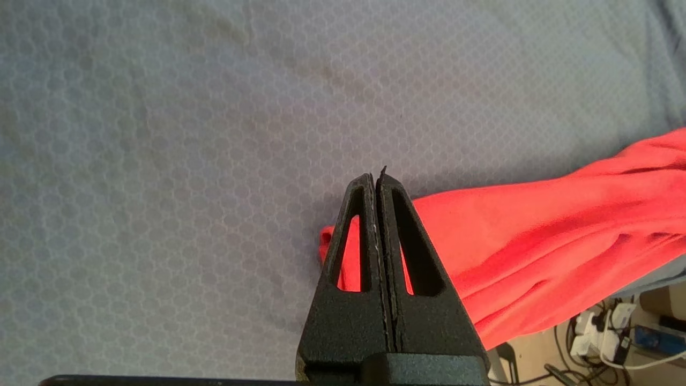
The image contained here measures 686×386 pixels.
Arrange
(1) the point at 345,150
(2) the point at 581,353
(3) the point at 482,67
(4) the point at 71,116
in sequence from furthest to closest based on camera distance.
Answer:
(2) the point at 581,353 → (3) the point at 482,67 → (1) the point at 345,150 → (4) the point at 71,116

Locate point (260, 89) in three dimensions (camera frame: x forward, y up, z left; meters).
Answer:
(0.168, 0.052, 0.040)

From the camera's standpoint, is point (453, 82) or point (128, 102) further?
point (453, 82)

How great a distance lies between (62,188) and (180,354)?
0.296 ft

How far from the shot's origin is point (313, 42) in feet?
0.59

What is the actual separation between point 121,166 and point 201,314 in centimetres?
7.6

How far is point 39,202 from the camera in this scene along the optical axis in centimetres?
14.0

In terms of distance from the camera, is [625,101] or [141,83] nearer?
[141,83]

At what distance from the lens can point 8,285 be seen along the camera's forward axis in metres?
0.14

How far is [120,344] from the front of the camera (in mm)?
156

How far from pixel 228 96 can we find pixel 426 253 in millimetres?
119

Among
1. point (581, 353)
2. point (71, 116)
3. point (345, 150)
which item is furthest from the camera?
point (581, 353)

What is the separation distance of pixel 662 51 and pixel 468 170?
282 mm

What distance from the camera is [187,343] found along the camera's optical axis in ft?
0.54

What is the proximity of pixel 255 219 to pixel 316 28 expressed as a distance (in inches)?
4.03

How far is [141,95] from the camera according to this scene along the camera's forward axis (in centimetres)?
14.9

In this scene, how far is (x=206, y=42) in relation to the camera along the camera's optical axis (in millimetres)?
158

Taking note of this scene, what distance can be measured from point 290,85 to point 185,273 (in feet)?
0.34

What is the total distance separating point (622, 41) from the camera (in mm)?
317

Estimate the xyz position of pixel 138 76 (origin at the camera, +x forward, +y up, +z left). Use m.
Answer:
(0.148, 0.051, 0.088)

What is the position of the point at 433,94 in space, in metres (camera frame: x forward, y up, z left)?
(0.214, 0.063, -0.055)

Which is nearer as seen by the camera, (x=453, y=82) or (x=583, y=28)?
(x=453, y=82)

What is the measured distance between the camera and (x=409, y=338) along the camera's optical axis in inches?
2.79
